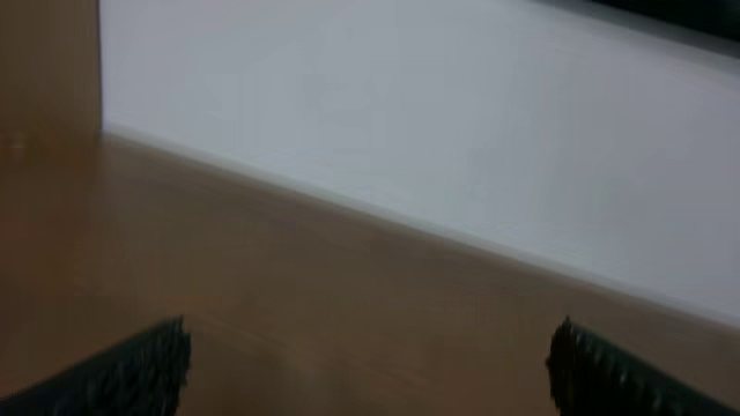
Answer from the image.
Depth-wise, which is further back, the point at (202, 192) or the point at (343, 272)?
The point at (202, 192)
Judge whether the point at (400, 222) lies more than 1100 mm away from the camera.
No
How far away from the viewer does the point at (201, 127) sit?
About 630 mm
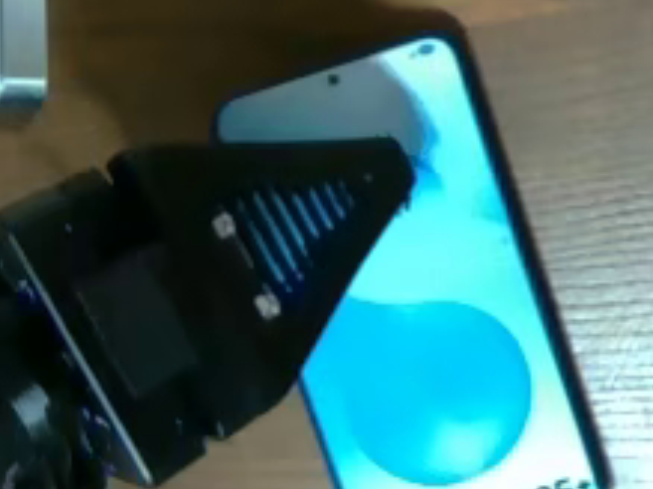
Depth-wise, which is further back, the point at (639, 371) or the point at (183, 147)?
The point at (639, 371)
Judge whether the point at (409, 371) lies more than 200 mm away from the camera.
Yes
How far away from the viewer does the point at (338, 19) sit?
About 301 mm
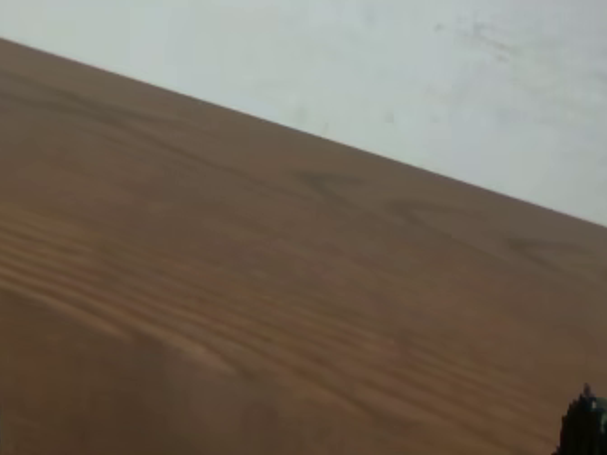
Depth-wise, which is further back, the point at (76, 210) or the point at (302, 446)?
The point at (76, 210)
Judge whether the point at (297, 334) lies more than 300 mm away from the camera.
Yes
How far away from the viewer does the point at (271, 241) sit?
About 433 mm
